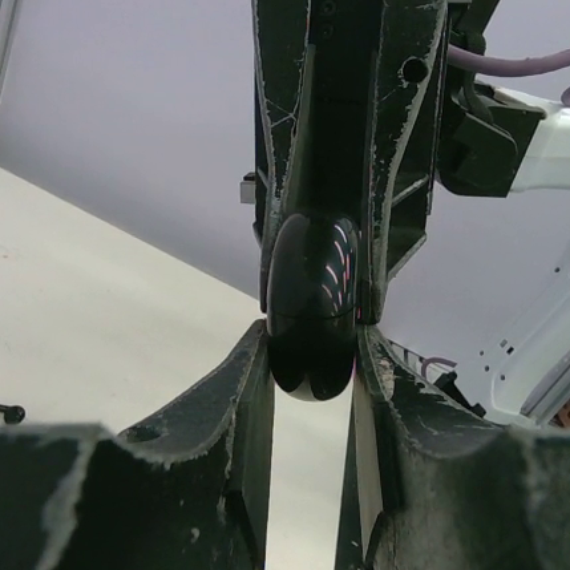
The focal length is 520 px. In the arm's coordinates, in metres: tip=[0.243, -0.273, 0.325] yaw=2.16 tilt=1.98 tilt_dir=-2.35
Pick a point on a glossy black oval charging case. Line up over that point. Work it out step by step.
Glossy black oval charging case: at (311, 300)
Where the gripper would land: (313, 329)
Gap right in the image ~ -0.008 m
Gap up in the image ~ -0.017 m (measured in the arm's xy plane; from this camera angle, the point appears above the landing spot)
Image right, in the arm's axes = (cos(yaw), sin(yaw)) = (cos(2.16), sin(2.16)) = (-0.556, 0.831)
Image up, in the arm's axes = (-sin(yaw), cos(yaw)) = (-0.831, -0.556)
Move = gap right * image right + gap up * image up = -0.008 * (-0.556, 0.831) + (-0.017) * (-0.831, -0.556) = (0.019, 0.003) m
Target = tip + move = (0.243, -0.273) + (0.019, 0.003) = (0.262, -0.270) m
Length of the move = sqrt(0.019**2 + 0.003**2) = 0.019 m
Already lined up (within 0.02 m)? 0.019 < 0.02, so yes
